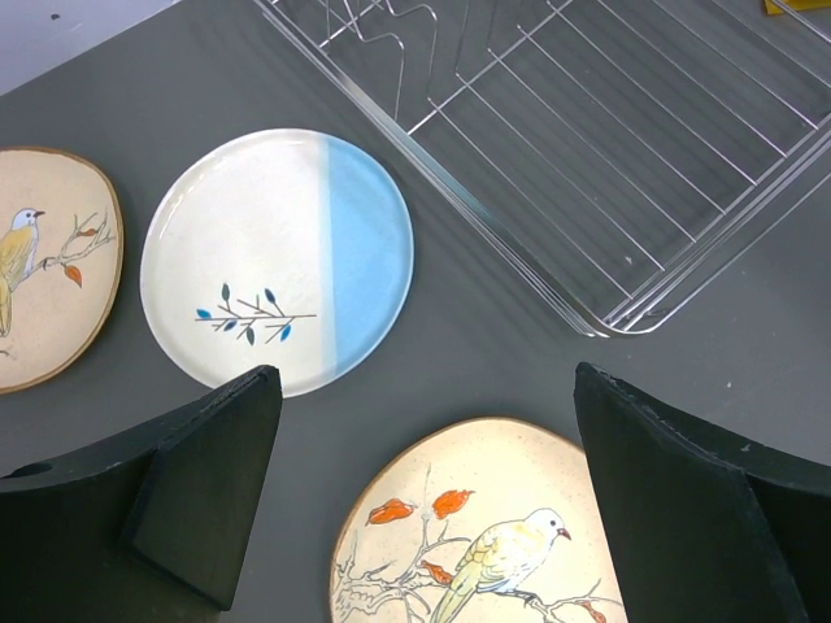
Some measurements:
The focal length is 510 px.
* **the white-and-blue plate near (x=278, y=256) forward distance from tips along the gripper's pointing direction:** 194 millimeters.
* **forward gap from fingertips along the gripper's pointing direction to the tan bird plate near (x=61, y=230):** 222 millimeters.
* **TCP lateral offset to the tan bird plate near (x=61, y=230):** 290 millimeters left.
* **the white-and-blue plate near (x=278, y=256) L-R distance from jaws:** 111 millimeters left.
